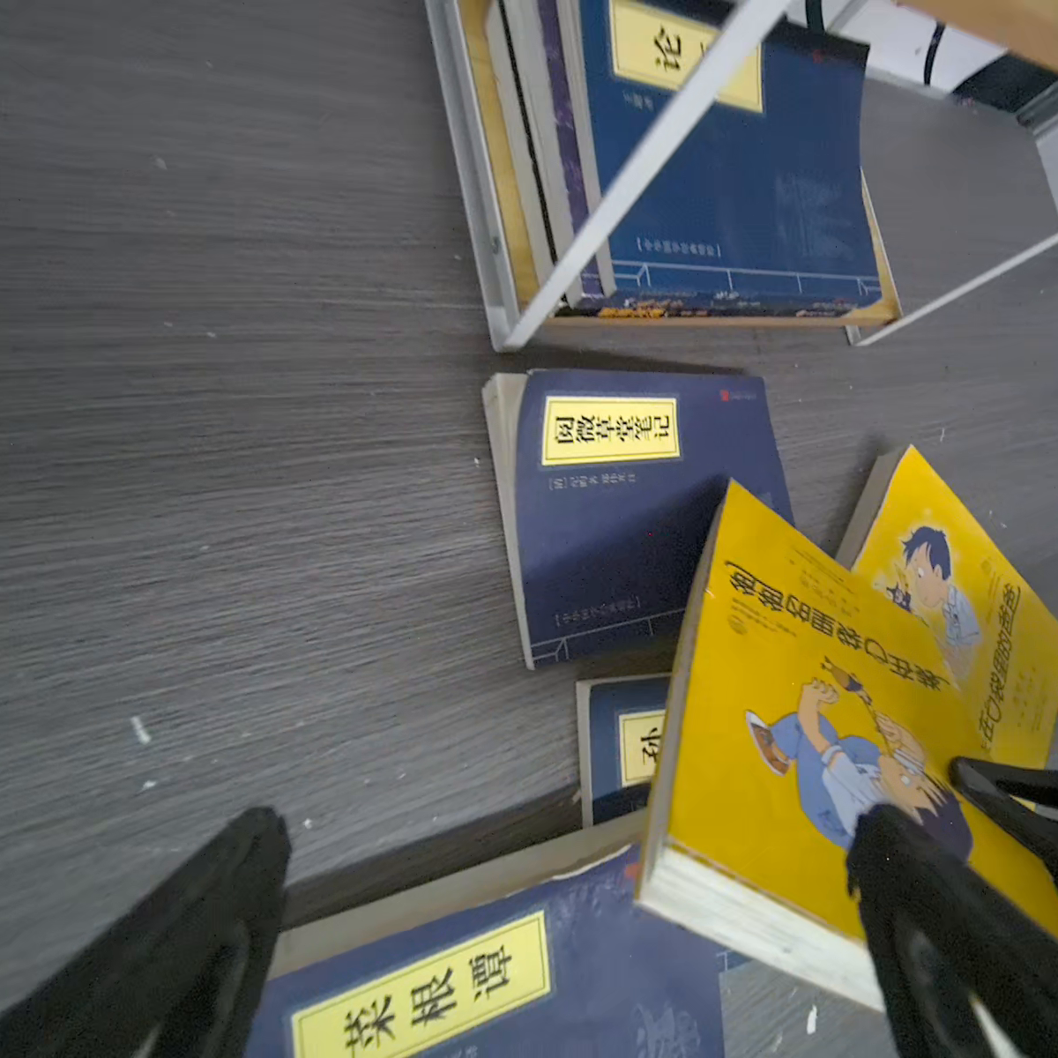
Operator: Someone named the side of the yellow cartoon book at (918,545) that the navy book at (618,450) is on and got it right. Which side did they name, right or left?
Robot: Left
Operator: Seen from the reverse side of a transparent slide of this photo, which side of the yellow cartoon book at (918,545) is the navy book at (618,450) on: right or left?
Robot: Right
